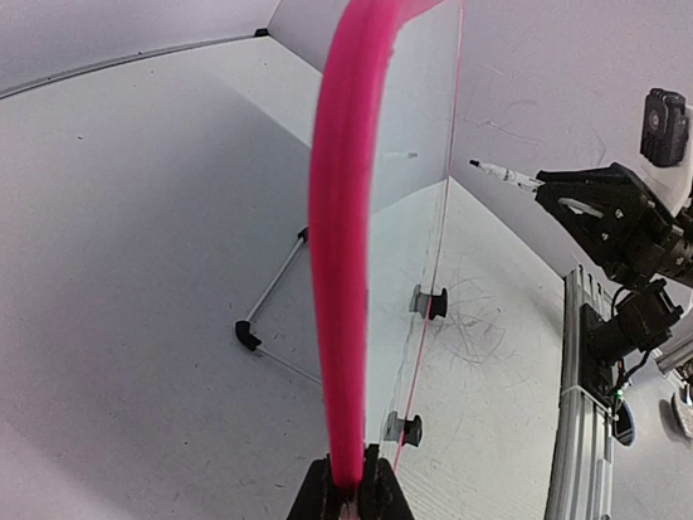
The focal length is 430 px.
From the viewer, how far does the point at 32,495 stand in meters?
0.178

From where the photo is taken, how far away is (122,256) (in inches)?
12.25

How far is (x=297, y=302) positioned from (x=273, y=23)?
0.619 metres

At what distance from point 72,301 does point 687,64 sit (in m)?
0.824

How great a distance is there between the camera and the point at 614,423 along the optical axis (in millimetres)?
494

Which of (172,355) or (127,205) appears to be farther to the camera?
(127,205)

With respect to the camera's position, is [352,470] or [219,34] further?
[219,34]

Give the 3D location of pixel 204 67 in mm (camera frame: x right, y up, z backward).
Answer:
(-201, 270, -540)

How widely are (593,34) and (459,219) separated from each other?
0.370m

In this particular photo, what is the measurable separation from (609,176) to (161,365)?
14.26 inches

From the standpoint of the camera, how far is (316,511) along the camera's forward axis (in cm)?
6.9

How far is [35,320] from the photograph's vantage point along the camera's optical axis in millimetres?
242

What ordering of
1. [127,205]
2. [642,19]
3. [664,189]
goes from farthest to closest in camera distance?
[642,19] → [127,205] → [664,189]

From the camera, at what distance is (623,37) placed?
50.0 centimetres

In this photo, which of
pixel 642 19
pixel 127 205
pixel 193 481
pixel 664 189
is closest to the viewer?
pixel 193 481

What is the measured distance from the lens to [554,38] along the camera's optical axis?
55.2cm

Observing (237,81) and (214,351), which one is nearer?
(214,351)

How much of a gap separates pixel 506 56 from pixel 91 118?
59.7 centimetres

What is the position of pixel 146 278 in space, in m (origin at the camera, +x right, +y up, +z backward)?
(-0.157, -0.015, -0.312)

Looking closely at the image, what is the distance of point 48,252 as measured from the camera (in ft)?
0.905

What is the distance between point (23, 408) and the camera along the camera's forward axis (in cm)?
20.5

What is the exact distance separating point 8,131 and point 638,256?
0.559 metres

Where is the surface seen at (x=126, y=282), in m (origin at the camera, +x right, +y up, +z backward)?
(-0.169, -0.018, -0.299)
